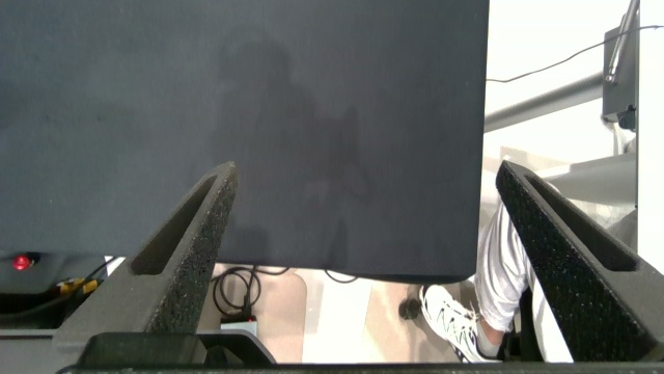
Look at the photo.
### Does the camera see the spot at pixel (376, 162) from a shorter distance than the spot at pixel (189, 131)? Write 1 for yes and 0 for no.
0

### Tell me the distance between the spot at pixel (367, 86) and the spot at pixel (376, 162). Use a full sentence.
The distance from the spot at pixel (367, 86) to the spot at pixel (376, 162) is 7.6cm.

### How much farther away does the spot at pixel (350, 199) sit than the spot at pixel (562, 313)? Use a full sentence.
The front-to-back separation from the spot at pixel (562, 313) back to the spot at pixel (350, 199) is 23.5cm.

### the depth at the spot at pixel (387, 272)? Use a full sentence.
The range from the camera to the spot at pixel (387, 272) is 33.0cm.

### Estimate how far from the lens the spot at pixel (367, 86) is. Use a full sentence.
The estimated depth of the spot at pixel (367, 86) from the camera is 33.7cm.

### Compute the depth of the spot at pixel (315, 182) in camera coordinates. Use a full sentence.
In this image, the depth of the spot at pixel (315, 182) is roughly 31.4cm.

